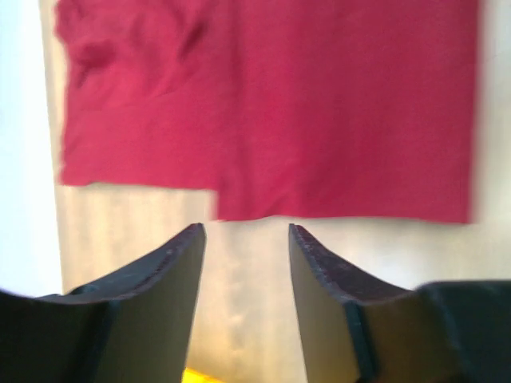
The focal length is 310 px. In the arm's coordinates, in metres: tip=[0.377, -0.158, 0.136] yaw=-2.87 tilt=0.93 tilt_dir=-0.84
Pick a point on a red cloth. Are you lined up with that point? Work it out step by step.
Red cloth: pixel (304, 108)
Going straight down, the gripper lands at: (324, 205)
Error right in the image ≈ -0.017 m
Error up in the image ≈ 0.077 m
Image right, in the arm's axes = (cos(yaw), sin(yaw)) = (cos(-2.87), sin(-2.87)) = (-0.963, -0.268)
Image up, in the arm's axes = (-sin(yaw), cos(yaw)) = (0.268, -0.963)
Move = error right × image right + error up × image up = -0.017 × (-0.963, -0.268) + 0.077 × (0.268, -0.963) = (0.037, -0.070) m
Target = tip + move = (0.377, -0.158) + (0.037, -0.070) = (0.414, -0.228) m
Length of the move = √(0.037² + (-0.070)²) = 0.079 m
Lined up (within 0.02 m)? 0.079 ≥ 0.02, so no
